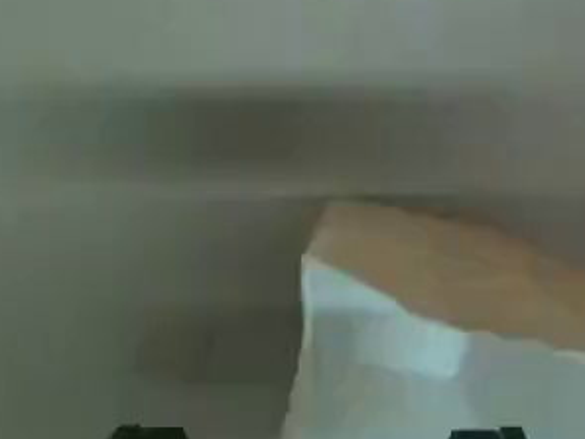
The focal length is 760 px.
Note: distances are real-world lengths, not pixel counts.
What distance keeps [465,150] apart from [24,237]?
164 millimetres

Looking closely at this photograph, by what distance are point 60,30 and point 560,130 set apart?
180mm

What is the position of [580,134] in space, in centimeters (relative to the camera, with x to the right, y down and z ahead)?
(10.5, -3.1, 26.9)

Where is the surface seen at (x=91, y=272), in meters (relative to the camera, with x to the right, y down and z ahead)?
(-0.074, 0.020, 0.292)

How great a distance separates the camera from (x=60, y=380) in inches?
11.97

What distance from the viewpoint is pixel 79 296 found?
0.295 m

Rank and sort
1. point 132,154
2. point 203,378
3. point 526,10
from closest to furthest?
point 526,10 < point 132,154 < point 203,378

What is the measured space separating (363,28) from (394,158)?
1.87 inches

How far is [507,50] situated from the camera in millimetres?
263

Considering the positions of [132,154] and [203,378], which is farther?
[203,378]

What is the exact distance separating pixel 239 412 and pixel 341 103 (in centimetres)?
12.8

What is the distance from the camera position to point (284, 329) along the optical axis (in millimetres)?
294

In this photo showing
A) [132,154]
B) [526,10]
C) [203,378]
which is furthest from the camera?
[203,378]

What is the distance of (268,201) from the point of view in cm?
28.2

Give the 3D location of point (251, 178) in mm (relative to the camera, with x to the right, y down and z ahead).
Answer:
(-14, -15, 280)

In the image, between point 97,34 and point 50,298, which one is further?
point 50,298

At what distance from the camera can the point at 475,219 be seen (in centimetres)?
27.9

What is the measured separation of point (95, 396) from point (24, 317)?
1.60 inches

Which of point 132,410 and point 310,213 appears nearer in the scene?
point 310,213

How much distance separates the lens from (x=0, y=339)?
0.301 m

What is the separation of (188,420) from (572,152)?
180 mm

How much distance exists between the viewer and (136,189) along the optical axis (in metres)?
0.283

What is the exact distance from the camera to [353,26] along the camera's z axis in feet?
0.866
